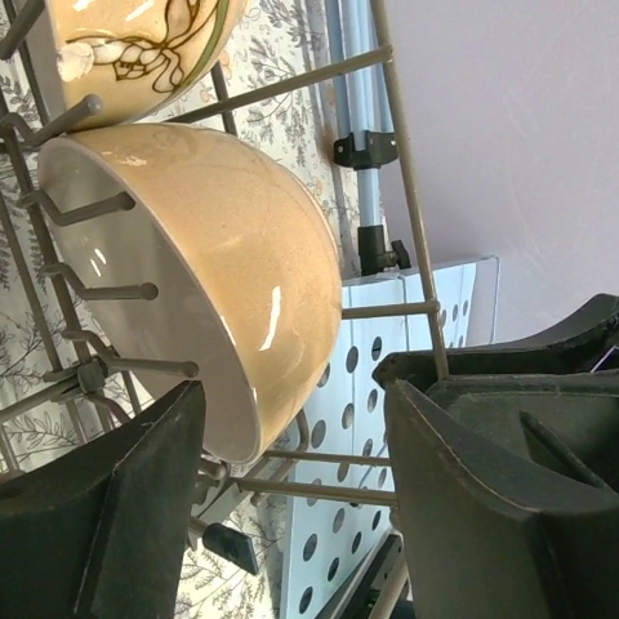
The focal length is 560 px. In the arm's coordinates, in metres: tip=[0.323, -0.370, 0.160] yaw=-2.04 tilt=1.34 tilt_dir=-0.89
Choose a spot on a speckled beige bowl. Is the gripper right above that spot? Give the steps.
Speckled beige bowl: pixel (223, 235)
Where the gripper would land: (275, 386)
Error right in the image ~ -0.025 m
Error up in the image ~ 0.036 m
Image right, in the arm's axes = (cos(yaw), sin(yaw)) = (cos(-2.04), sin(-2.04)) = (-0.452, -0.892)
Image up, in the arm's axes = (-sin(yaw), cos(yaw)) = (0.892, -0.452)
Move = error right * image right + error up * image up = -0.025 * (-0.452, -0.892) + 0.036 * (0.892, -0.452) = (0.043, 0.006) m
Target = tip + move = (0.323, -0.370) + (0.043, 0.006) = (0.366, -0.364) m
Distance to move = sqrt(0.043**2 + 0.006**2) = 0.043 m
Lined up (within 0.02 m)? 0.043 >= 0.02, so no
